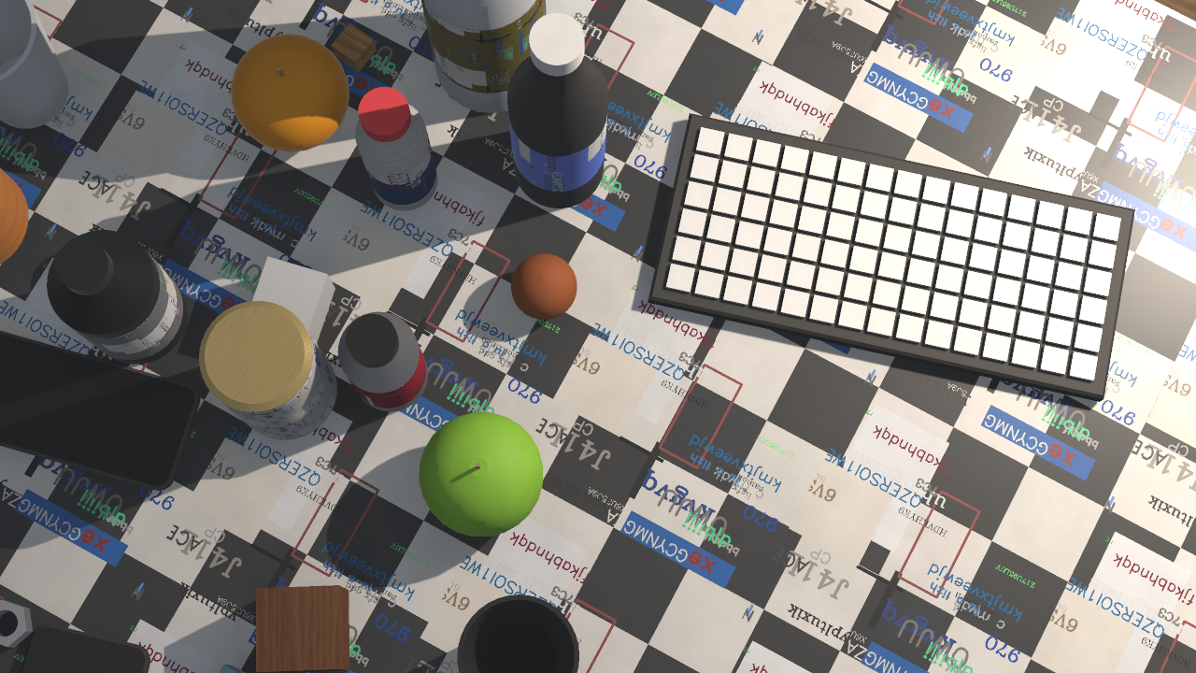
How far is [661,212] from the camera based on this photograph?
1.19 metres

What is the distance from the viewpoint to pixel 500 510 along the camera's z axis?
1083mm

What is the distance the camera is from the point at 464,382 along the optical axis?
1160 mm

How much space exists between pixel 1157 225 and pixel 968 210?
13.0 centimetres

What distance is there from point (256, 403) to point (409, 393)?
11.9 centimetres

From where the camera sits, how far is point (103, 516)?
1138 millimetres

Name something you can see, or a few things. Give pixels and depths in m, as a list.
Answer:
- ball [544, 286]: 1.130 m

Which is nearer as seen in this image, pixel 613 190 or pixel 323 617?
pixel 323 617

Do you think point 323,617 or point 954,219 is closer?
point 323,617

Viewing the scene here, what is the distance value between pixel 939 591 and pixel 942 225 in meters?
0.24

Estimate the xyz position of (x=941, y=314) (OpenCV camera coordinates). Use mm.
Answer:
(222, -14, 1157)

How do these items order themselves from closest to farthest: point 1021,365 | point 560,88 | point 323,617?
point 560,88, point 323,617, point 1021,365

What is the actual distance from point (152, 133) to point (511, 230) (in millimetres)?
249

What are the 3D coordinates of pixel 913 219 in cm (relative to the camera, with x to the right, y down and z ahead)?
(20.7, -7.7, 116.9)

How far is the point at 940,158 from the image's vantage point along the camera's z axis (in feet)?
3.92

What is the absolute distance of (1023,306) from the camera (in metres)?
1.16

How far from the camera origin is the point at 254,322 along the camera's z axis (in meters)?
1.04

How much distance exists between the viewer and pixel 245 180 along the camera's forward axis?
3.886ft
